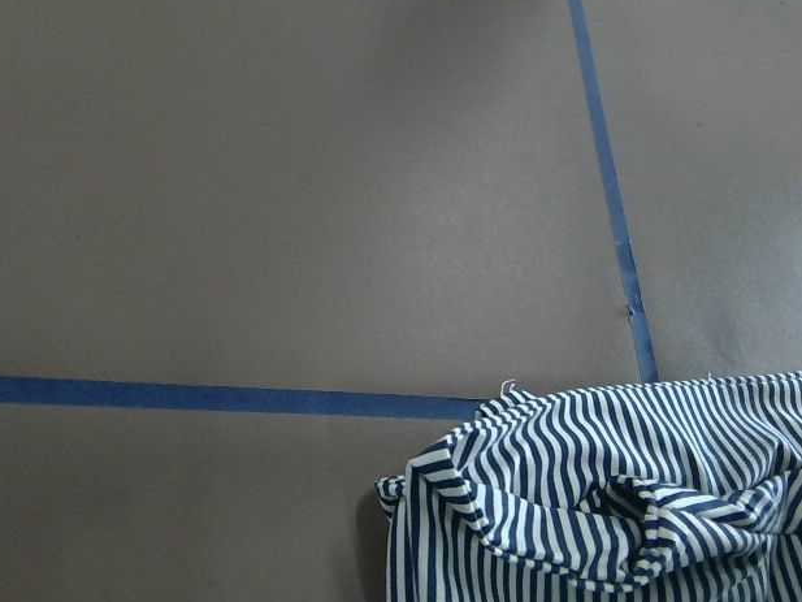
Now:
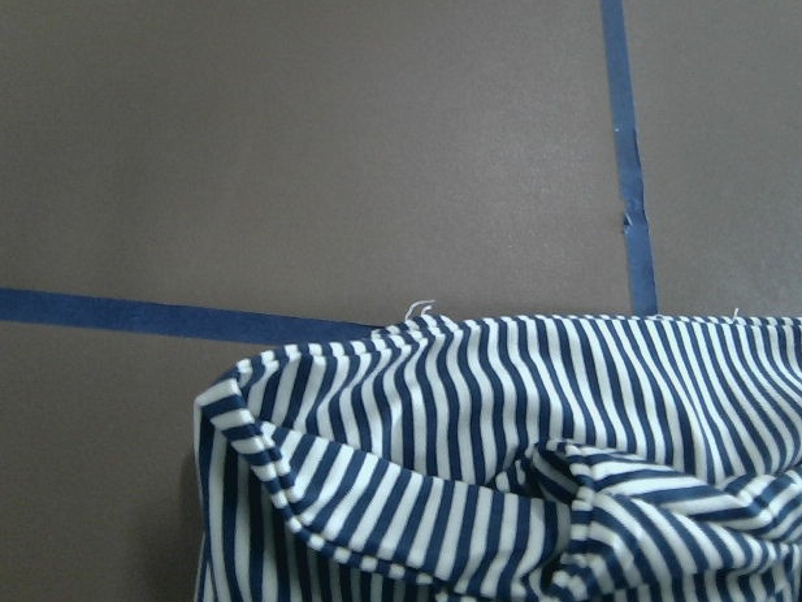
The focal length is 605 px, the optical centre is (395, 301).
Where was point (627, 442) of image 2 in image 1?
[658, 473]
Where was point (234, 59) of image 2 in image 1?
[348, 201]
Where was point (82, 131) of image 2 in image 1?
[248, 262]
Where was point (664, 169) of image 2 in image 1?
[652, 271]
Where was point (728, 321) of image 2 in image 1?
[705, 383]
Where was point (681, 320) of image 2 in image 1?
[677, 384]
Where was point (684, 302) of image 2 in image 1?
[674, 369]
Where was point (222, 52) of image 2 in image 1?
[339, 196]
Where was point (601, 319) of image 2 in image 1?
[628, 388]
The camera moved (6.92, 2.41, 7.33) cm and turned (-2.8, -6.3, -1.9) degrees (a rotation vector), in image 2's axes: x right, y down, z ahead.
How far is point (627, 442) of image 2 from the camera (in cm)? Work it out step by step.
Same point in image 1: (658, 473)
Lens distortion: small
Corrected for the turn = (658, 473) rotated by (2.8, 6.3, 1.9) degrees = (731, 460)
Disparity in x = 731 - 627 = 104 px
Pixels from centre = 731 - 395 = 336 px
Depth = (focal length * move right - pixels from centre * move ahead) / disparity = (605 * 6.92 - 336 * 7.33) / 104 = (4186.6 - 2462.88) / 104 = 1723.72 / 104 = 16.6 cm
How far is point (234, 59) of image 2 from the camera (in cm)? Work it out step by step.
Same point in image 1: (348, 201)
Lens distortion: small
Corrected for the turn = (348, 201) rotated by (2.8, 6.3, 1.9) degrees = (418, 170)
Disparity in x = 418 - 234 = 184 px
Pixels from centre = 418 - 395 = 23 px
Depth = (focal length * move right - pixels from centre * move ahead) / disparity = (605 * 6.92 - 23 * 7.33) / 184 = (4186.6 - 168.59) / 184 = 4018.01 / 184 = 21.8 cm
